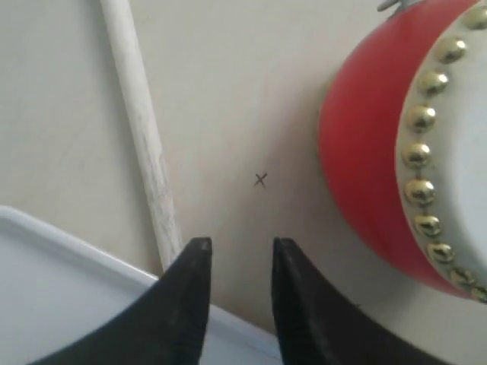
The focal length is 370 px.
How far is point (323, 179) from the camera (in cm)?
22.7
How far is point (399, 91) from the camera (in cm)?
13.5
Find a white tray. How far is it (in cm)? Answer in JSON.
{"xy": [63, 287], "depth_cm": 21.1}
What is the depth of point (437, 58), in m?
0.125
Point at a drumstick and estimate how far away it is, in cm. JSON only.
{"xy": [119, 19], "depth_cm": 20.0}
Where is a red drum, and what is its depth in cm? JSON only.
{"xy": [403, 123], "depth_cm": 13.1}
